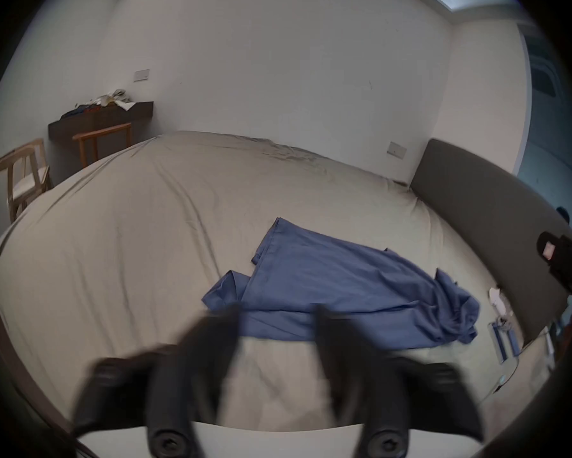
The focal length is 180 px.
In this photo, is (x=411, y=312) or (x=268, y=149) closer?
(x=411, y=312)

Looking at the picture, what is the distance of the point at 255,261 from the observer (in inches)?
12.29

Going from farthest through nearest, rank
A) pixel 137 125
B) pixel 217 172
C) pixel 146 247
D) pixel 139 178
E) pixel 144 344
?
pixel 137 125 → pixel 217 172 → pixel 139 178 → pixel 146 247 → pixel 144 344

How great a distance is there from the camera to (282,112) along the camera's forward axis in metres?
1.09

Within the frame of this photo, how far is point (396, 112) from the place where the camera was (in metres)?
1.02

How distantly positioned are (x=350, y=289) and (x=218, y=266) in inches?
9.32

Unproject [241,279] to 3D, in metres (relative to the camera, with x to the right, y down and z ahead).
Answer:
(-0.067, 0.077, 0.264)

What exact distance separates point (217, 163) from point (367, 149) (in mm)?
1109

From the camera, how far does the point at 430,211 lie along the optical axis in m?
0.94

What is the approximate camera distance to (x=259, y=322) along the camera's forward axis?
0.22 m

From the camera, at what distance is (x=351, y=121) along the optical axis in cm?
110.7

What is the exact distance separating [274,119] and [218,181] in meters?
0.86

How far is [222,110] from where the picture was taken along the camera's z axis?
107.0cm

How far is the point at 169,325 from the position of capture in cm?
18.3

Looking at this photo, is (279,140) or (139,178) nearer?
(139,178)

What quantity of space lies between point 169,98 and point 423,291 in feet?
5.86

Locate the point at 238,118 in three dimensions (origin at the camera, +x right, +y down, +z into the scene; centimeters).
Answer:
(-33.1, -78.8, 111.2)

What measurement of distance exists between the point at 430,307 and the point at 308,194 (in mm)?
495

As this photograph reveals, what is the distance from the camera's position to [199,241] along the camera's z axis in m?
0.32

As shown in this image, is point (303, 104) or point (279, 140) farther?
point (279, 140)

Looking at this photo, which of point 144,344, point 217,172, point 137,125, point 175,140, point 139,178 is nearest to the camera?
point 144,344

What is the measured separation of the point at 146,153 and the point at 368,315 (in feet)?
3.26

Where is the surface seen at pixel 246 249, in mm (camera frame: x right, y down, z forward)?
(-74, 38, 336)
